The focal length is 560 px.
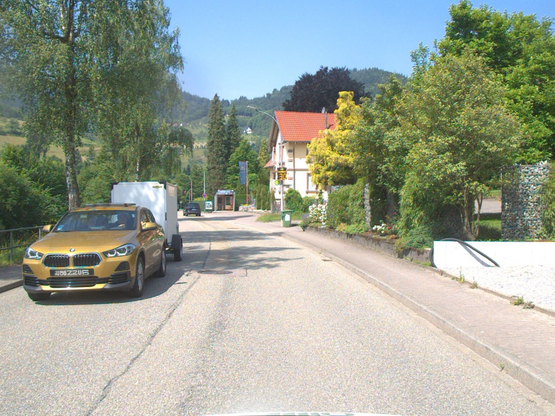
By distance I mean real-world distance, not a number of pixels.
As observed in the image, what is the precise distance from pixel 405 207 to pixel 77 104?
1242 centimetres

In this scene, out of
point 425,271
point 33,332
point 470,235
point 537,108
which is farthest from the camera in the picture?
point 537,108

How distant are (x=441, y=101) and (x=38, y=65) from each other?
1335 centimetres

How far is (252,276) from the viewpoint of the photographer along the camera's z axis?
40.1 feet

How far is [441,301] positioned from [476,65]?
6204mm

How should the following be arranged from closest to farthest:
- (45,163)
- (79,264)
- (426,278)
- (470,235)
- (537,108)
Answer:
(79,264) < (426,278) < (470,235) < (537,108) < (45,163)

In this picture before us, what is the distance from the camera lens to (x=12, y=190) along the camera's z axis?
45.5 m

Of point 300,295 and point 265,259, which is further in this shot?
point 265,259

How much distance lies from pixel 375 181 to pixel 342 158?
285 inches

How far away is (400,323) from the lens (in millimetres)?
7345

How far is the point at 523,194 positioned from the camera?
520 inches

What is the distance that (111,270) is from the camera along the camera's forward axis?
9115mm

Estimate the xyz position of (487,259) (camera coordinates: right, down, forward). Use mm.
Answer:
(4447, 1051, 11850)

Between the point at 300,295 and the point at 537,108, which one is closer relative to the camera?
the point at 300,295

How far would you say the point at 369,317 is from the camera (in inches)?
308

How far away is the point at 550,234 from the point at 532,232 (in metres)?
0.39

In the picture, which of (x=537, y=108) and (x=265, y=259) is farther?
(x=537, y=108)

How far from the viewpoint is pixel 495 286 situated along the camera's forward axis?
31.2 feet

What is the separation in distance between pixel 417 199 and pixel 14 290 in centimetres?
985

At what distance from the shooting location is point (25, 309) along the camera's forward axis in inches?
338

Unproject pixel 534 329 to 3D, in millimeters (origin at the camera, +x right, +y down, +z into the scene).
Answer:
(2924, 1320, 6372)

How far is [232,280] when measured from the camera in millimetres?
11637

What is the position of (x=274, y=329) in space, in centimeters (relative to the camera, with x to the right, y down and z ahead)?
(-4, 145, 700)
